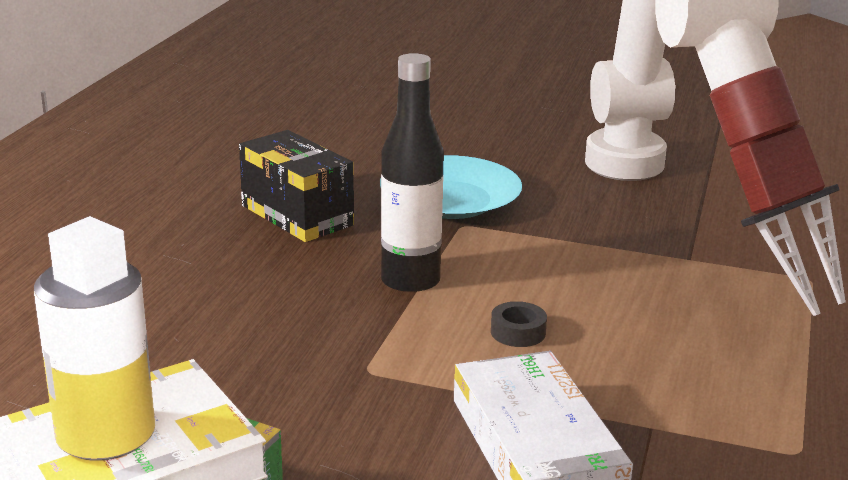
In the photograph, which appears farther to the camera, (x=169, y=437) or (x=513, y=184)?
(x=513, y=184)

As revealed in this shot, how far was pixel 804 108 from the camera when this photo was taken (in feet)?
12.892

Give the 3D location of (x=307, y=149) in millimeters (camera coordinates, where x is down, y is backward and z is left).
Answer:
(-99, -1340, 127)

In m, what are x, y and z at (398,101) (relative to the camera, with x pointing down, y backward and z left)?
(-0.130, -1.152, 0.024)

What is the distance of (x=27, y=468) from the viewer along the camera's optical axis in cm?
79.7

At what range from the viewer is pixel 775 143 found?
1030 millimetres

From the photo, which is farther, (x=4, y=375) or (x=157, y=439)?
(x=4, y=375)

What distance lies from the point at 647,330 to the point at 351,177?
0.364 metres

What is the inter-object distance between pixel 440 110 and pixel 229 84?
1.024ft

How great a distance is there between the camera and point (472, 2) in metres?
2.149

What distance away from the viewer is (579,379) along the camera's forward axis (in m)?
1.081

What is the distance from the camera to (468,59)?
6.128 ft

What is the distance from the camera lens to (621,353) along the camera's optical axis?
112.1 centimetres

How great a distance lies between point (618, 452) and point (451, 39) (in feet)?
3.747

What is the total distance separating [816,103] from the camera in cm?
397.3

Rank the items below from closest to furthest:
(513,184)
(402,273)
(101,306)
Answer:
1. (101,306)
2. (402,273)
3. (513,184)

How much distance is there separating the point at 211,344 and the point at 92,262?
14.94 inches
